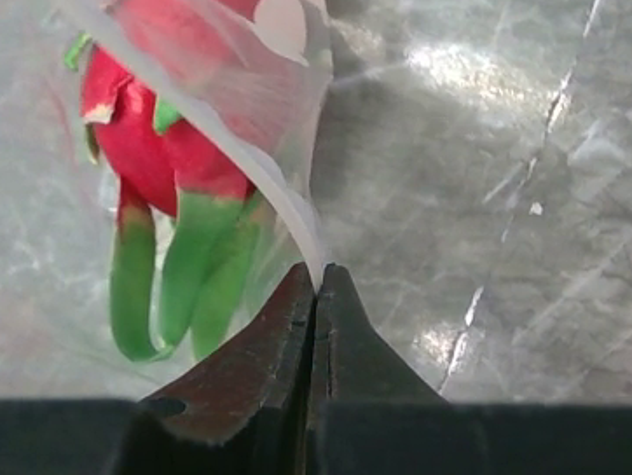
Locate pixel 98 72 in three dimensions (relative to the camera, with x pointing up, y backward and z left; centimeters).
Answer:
(6.4, -26.6, 8.4)

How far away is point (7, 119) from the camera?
413mm

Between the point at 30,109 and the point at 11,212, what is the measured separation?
6.3 cm

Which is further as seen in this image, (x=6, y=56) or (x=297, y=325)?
(x=6, y=56)

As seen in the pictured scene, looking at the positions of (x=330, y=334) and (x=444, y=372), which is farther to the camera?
(x=444, y=372)

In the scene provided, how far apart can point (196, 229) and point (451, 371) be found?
13.1cm

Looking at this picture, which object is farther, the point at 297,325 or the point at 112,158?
the point at 112,158

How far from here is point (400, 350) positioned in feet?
1.06

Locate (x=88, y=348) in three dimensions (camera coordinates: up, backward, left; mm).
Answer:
(-62, -397, 129)

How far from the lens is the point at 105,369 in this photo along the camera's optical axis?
1.289ft

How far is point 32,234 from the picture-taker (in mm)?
410

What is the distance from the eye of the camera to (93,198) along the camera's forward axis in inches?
15.37

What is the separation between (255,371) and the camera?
0.290ft

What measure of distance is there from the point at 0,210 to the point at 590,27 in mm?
343

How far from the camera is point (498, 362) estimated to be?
0.31 m

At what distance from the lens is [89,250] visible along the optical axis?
393 millimetres

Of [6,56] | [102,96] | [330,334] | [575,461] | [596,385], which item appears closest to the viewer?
[575,461]

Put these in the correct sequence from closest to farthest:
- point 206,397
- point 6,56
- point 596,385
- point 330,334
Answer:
point 206,397 < point 330,334 < point 596,385 < point 6,56

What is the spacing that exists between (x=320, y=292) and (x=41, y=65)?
0.34m

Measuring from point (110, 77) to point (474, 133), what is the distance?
0.511 ft

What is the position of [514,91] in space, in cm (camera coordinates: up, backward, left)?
(6.4, -29.5, -8.7)

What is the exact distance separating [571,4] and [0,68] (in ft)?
1.07

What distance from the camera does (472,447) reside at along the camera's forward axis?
3.3 cm
